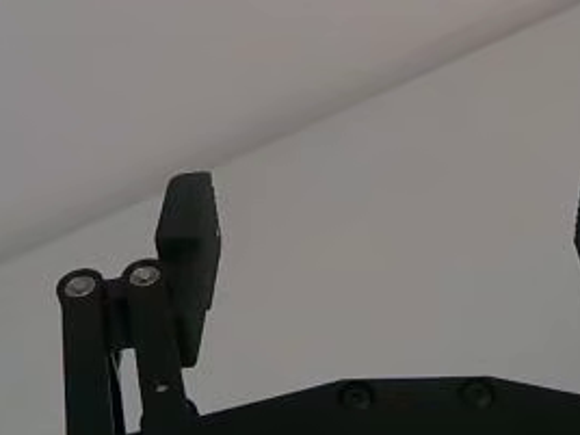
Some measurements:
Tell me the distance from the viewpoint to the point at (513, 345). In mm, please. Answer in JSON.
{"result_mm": 303}

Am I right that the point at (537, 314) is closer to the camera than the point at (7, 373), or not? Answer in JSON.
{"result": true}

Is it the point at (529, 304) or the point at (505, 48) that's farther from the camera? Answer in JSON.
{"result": "point at (505, 48)"}

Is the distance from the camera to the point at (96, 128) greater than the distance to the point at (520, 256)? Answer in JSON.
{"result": true}

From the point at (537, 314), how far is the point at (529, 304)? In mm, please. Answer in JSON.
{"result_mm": 6}

